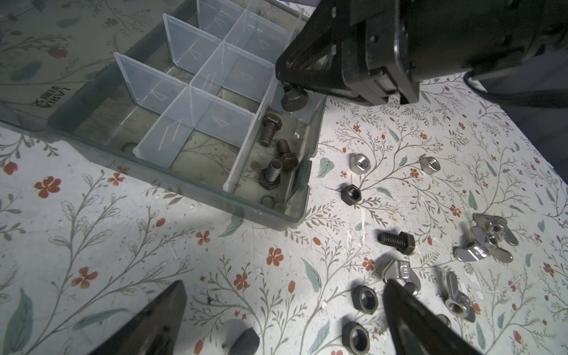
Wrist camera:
Prompt: If a curtain were drawn across the photo starting from the right edge, would the black threaded hex-head screw near 401,242 be hidden before the centre is?
Response: yes

Prompt: Which half, bottom or top, does the black threaded hex-head screw near 401,242 occupy after the frame is given a three-quarter turn clockwise?
Response: top

